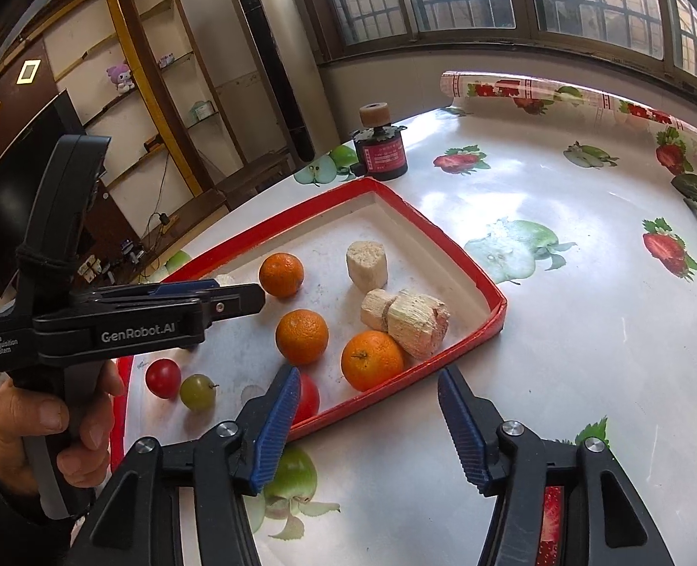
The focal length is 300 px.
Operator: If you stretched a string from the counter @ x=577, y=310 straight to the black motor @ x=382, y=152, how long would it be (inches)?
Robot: It comes to 10.2 inches.
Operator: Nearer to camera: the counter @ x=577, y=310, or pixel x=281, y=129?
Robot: It's the counter @ x=577, y=310.
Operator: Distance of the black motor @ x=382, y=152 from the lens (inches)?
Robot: It's about 12.5 inches away.
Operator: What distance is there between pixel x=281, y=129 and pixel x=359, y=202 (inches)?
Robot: It comes to 73.9 inches.
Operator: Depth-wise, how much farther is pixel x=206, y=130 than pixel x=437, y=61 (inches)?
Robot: My estimate is 21.1 inches.
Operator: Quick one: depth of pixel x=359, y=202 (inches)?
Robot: Close to 11.9 inches.
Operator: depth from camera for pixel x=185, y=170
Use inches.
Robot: About 66.7 inches from the camera.
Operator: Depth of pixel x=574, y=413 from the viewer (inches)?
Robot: Maybe 4.6 inches.
